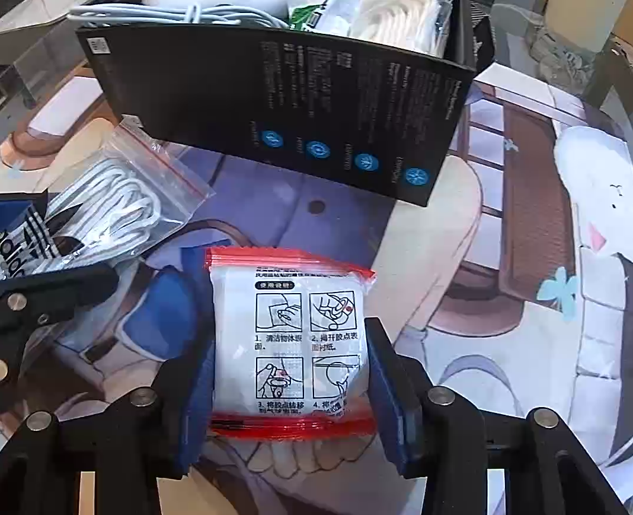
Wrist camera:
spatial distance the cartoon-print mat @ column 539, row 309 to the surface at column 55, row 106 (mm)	328
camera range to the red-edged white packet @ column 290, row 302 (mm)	111
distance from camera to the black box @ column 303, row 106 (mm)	131
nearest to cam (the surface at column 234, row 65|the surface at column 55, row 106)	surface at column 234, row 65
